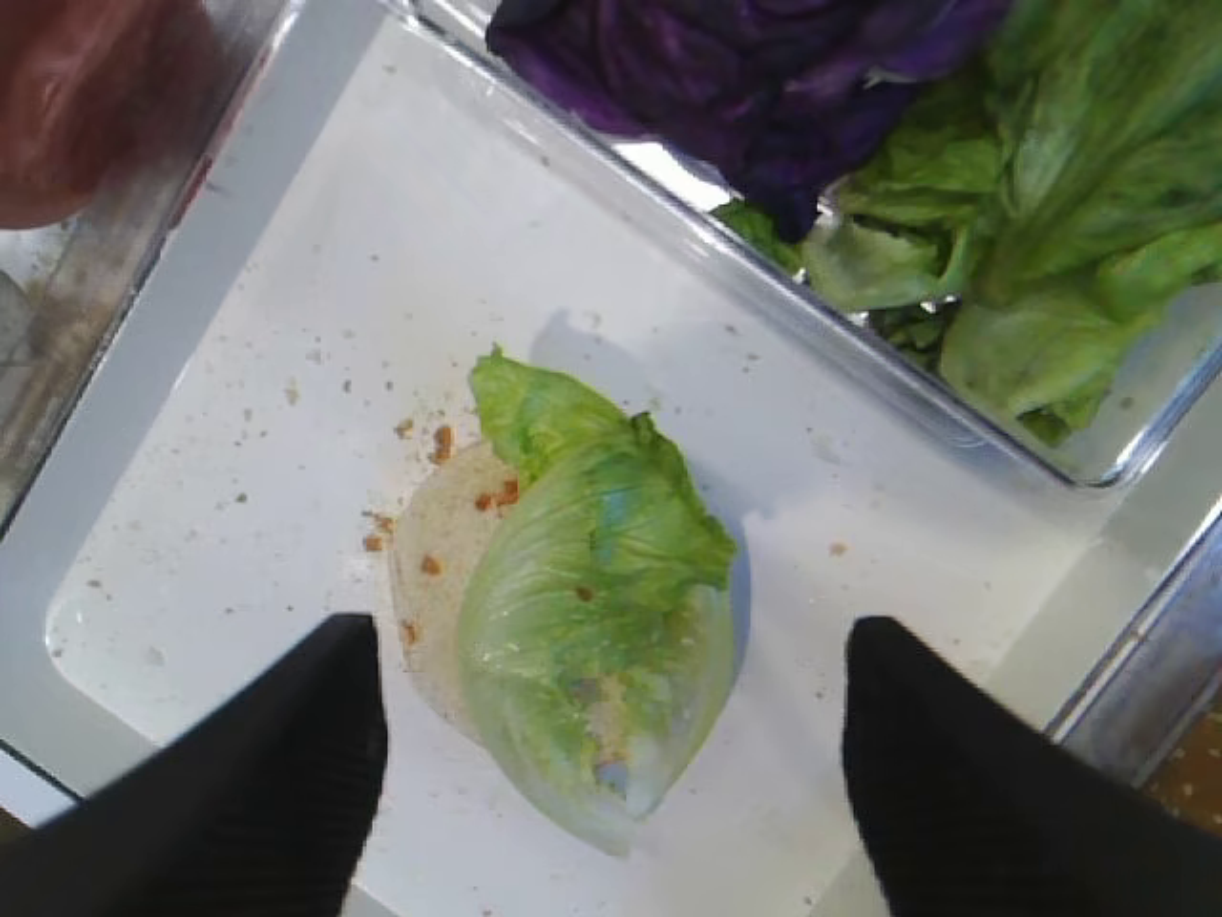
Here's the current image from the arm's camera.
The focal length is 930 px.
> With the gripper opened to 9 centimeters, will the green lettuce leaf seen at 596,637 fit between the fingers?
yes
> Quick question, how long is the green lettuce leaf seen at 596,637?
about 11.5 centimeters
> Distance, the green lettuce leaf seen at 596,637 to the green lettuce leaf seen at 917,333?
about 10.9 centimeters
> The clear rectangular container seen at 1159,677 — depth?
about 23.1 centimeters
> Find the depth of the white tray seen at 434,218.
about 25.7 centimeters
